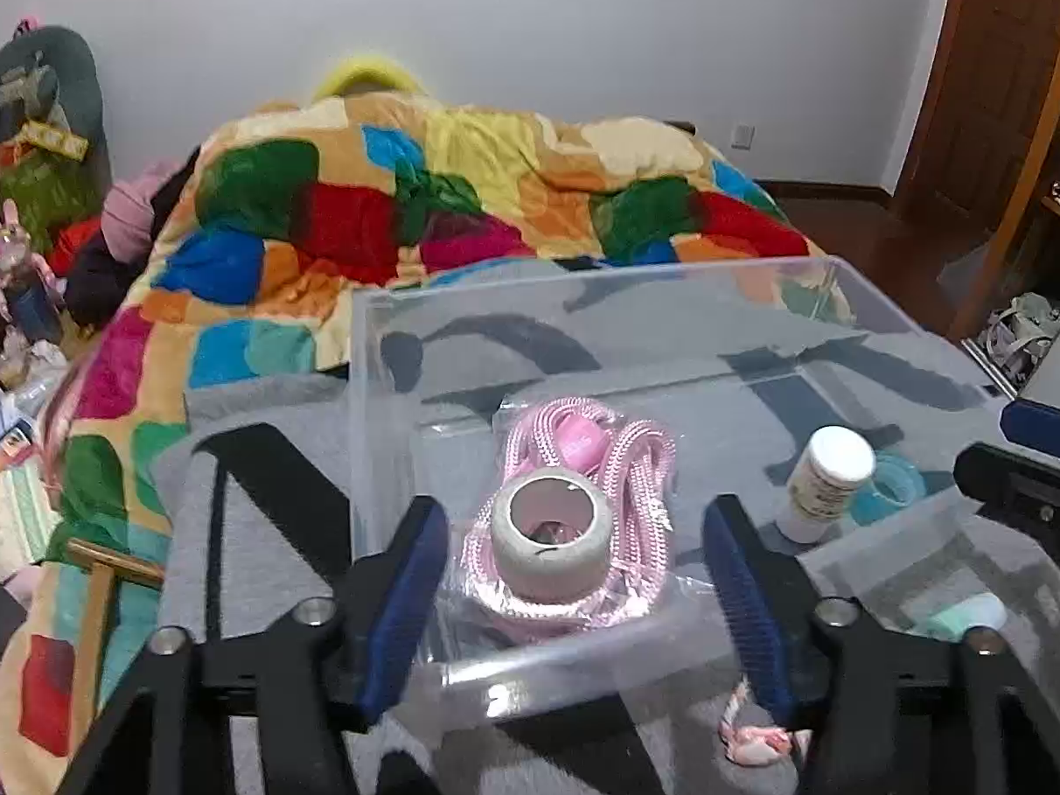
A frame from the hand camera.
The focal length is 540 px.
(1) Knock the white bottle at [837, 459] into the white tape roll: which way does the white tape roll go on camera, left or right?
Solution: left
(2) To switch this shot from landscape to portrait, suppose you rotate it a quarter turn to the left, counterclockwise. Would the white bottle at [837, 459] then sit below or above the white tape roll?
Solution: above
